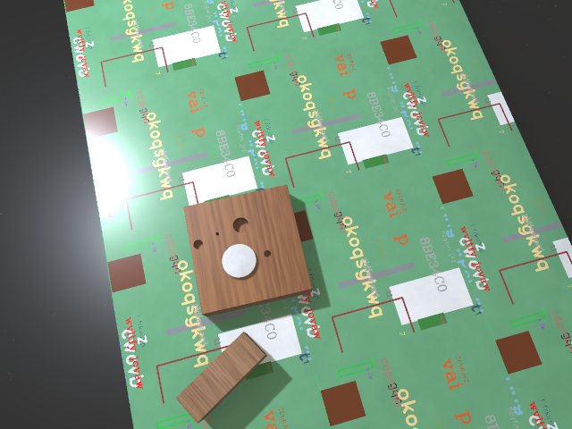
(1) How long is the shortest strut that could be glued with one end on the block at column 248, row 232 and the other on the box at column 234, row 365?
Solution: about 1.6 inches
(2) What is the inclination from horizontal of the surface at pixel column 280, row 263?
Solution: about 0 deg
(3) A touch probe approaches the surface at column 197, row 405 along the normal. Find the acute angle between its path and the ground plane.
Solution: about 90 deg
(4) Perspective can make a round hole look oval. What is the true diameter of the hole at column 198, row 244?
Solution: about 0.6 inches
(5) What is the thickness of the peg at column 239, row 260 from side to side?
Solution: about 2.1 inches
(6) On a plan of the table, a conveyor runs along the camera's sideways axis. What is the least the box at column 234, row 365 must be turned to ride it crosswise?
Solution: about 49 deg
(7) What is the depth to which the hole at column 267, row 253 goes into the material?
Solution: about 0.4 inches
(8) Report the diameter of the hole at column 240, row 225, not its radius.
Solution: about 1.0 inches
